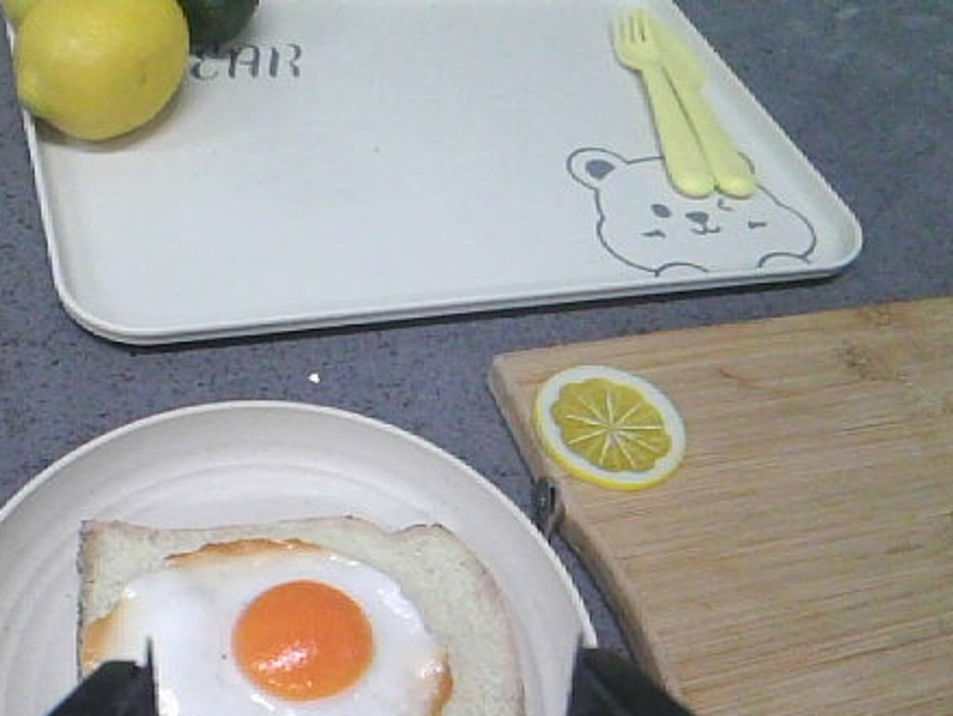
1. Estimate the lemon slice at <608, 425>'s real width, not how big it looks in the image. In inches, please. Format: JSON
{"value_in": 2.3}
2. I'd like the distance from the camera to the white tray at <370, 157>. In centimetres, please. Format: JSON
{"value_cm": 50.7}
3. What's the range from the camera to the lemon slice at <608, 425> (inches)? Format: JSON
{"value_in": 15.7}
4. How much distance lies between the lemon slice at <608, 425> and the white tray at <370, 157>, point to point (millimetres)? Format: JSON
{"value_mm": 192}
